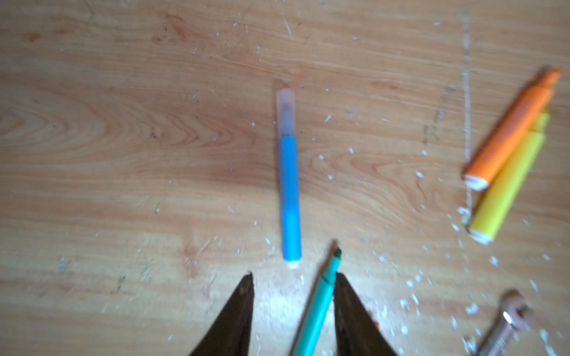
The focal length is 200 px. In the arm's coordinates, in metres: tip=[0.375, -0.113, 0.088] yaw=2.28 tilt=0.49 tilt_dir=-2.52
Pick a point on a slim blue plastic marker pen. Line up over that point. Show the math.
Slim blue plastic marker pen: pixel (290, 198)
Spot straight below the gripper: (283, 241)
Offset right in the picture: about 0.005 m
Offset up in the picture: about 0.033 m
Picture right, in the arm's axes = (cos(yaw), sin(yaw)) = (cos(2.28), sin(2.28)) = (-0.651, 0.759)
Picture up, in the arm's axes = (-sin(yaw), cos(yaw)) = (-0.759, -0.651)
Move = offset right * picture right + offset up * picture up = 0.005 * (-0.651, 0.759) + 0.033 * (-0.759, -0.651) = (-0.028, -0.018) m
Goal = tip + move = (0.375, -0.113) + (-0.028, -0.018) = (0.347, -0.131) m
Length of the move = sqrt((-0.028)^2 + (-0.018)^2) = 0.033 m
Lined up before the move (within 0.02 m)? 0.033 >= 0.02, so no
